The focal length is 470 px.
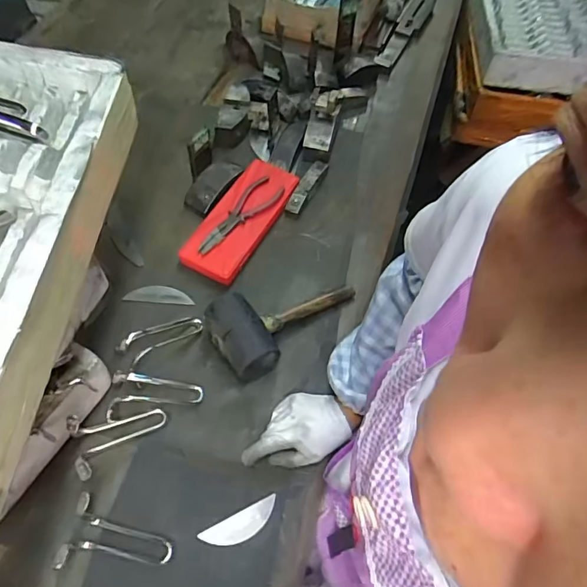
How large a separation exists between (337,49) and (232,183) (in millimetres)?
494

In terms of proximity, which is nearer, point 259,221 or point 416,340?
point 416,340

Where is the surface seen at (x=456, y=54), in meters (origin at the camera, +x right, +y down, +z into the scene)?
(0.491, -0.720, 1.406)

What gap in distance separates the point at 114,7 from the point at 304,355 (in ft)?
3.629

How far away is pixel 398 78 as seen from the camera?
44.65 inches

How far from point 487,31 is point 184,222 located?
1145mm

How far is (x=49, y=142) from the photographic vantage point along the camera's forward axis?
19.21 inches

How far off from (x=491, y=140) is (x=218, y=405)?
115.3 centimetres

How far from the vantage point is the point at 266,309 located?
2.481ft

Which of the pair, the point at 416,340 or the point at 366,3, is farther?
the point at 366,3

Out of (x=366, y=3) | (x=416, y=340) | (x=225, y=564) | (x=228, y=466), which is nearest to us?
(x=416, y=340)

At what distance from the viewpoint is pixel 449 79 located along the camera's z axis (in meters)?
1.435

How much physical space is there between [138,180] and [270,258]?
32.7 centimetres

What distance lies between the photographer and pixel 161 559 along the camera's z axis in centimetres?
53.5

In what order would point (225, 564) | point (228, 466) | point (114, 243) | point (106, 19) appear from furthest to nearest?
1. point (106, 19)
2. point (114, 243)
3. point (228, 466)
4. point (225, 564)

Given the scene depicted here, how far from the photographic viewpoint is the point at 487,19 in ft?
4.468

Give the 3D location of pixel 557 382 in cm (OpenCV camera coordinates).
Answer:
(3.8, 1.3, 6.7)

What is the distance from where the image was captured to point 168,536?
55.4 cm

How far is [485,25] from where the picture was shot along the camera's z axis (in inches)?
55.59

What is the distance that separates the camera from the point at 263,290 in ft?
2.520

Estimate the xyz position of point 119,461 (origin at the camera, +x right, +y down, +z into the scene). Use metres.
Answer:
(-0.228, 0.220, 0.612)

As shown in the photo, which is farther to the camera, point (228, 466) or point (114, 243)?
point (114, 243)

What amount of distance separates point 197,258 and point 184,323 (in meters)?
0.115
